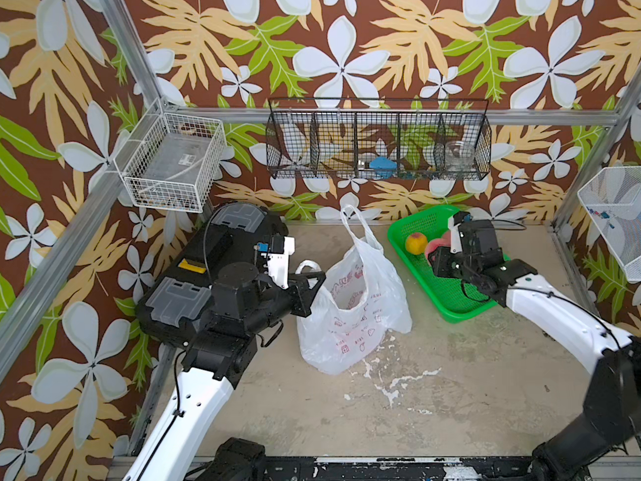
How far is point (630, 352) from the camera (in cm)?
48.9
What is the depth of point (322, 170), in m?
1.099
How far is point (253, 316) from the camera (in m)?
0.579
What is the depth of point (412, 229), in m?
1.130
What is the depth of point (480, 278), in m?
0.649
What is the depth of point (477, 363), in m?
0.929
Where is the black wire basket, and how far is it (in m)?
(335, 138), 0.987 m
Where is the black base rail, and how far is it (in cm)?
(510, 477), 75.5 cm
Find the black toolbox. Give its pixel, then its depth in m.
(238, 230), 0.969 m
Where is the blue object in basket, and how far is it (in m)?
(383, 167), 0.966 m
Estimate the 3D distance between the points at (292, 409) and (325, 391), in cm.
8.6
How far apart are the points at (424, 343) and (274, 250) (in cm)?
51.9
